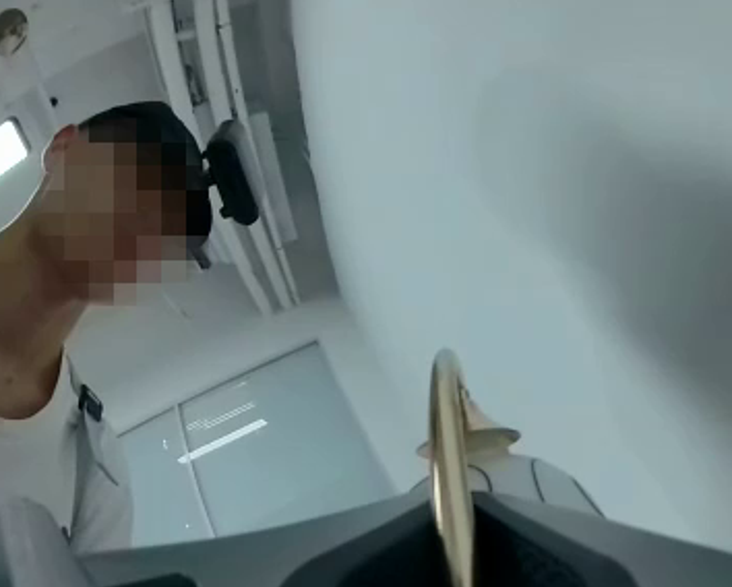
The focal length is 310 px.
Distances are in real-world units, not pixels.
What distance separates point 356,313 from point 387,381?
0.512 meters

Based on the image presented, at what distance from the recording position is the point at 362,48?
66.4 cm

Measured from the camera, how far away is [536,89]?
0.916ft

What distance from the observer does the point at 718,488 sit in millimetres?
155

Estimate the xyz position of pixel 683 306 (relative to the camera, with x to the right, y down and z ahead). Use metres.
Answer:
(0.277, 0.003, 0.186)

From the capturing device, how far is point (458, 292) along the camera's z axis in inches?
24.67

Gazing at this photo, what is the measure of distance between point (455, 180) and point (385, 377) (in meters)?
1.770

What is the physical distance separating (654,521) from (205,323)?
2972mm

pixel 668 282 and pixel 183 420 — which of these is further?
pixel 183 420

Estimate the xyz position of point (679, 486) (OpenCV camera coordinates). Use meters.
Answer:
(0.365, 0.235, 0.208)

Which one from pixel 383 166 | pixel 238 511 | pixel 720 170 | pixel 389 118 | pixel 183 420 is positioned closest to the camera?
pixel 720 170

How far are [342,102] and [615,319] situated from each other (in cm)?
96.6

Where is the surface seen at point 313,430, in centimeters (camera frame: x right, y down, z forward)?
(-38.5, 89.9, 203.5)

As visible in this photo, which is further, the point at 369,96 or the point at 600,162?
the point at 369,96

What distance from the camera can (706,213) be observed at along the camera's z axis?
0.149m

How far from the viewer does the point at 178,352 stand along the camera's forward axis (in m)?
2.527

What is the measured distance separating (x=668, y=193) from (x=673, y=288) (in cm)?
8.8

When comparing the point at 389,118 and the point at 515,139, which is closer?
the point at 515,139

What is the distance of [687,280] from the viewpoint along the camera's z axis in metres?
0.177

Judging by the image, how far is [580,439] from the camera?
0.381 m

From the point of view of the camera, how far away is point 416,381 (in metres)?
1.283

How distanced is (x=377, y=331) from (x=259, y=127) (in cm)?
128.5

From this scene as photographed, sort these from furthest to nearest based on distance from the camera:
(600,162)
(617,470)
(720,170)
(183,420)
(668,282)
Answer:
(183,420) > (617,470) > (600,162) > (668,282) > (720,170)
